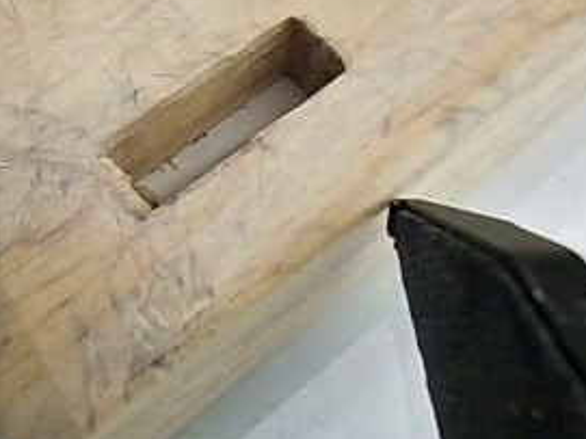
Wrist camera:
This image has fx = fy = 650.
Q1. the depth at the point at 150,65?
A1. About 107 mm.

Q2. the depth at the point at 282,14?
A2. About 110 mm.

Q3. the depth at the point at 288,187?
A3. About 97 mm.

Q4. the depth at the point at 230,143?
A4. About 115 mm.

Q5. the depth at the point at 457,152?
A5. About 105 mm.

